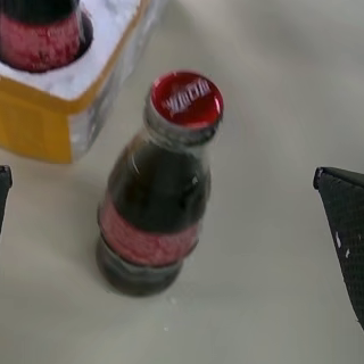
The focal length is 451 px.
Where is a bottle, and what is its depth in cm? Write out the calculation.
Location: (158, 185)
Edge pixels: (114, 166), (209, 196)
Size in the image = √((209 − 114)² + (196 − 166)²) = 100 px
Actual size ≈ 4.4 cm
Depth = focal length × actual size ÷ size in the image = 451 × 4.4 ÷ 100 = 19.8 cm
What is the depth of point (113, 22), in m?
0.272
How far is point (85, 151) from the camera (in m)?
0.318
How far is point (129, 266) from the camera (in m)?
0.237
